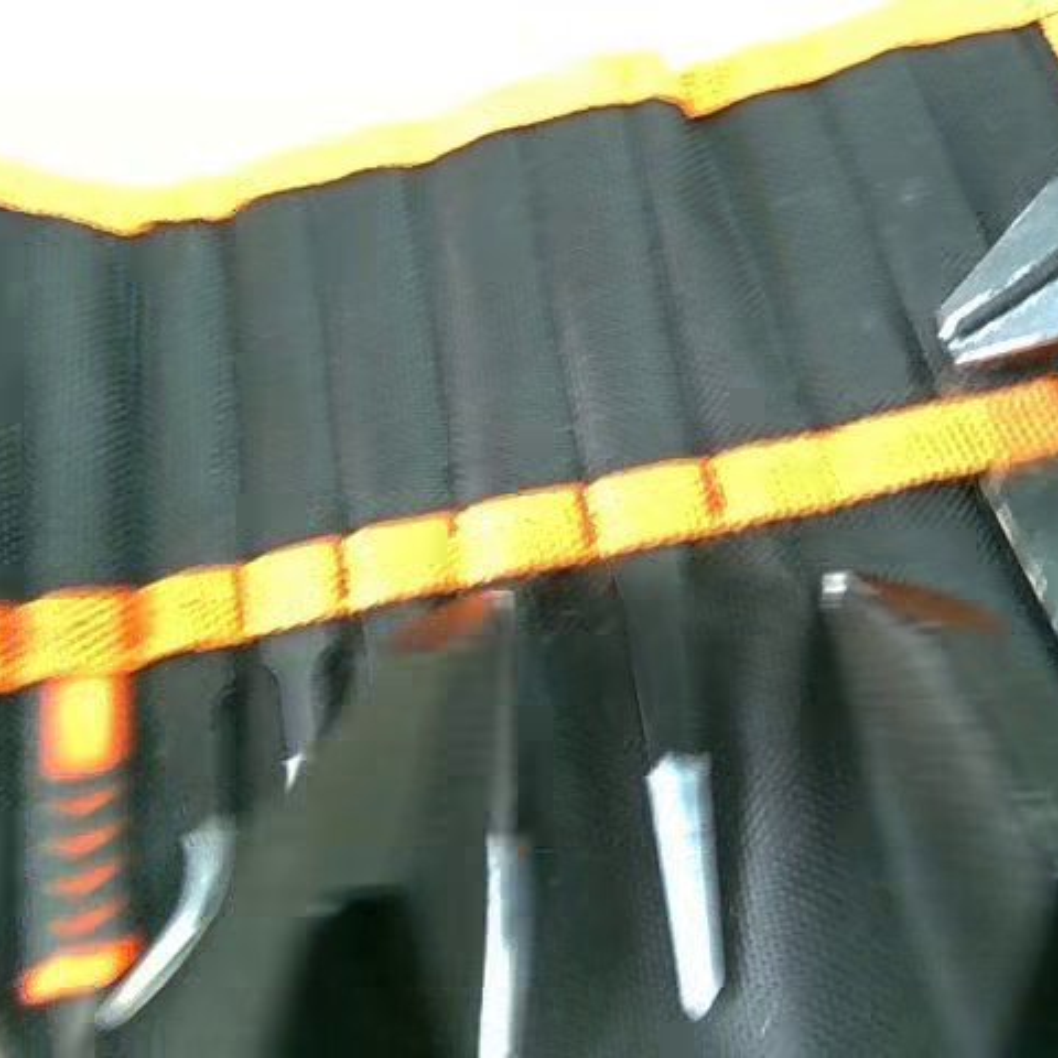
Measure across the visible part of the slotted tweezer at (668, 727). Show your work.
Physical size ≈ 5.1 cm
Edge pixels: (647, 553), (703, 1015)
Size in the image = √((703 - 647)² + (1015 - 553)²) = 465 px
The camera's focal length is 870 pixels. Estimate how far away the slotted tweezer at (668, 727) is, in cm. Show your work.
Depth = focal length · physical size / size in the image = 870 · 5.1 / 465 = 9.5 cm
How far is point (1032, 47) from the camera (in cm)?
13.0
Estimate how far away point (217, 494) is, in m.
0.120
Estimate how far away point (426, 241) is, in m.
0.127
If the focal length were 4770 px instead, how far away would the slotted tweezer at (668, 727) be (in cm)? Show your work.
Depth = focal length · physical size / size in the image = 4770 · 5.1 / 465 = 52.3 cm
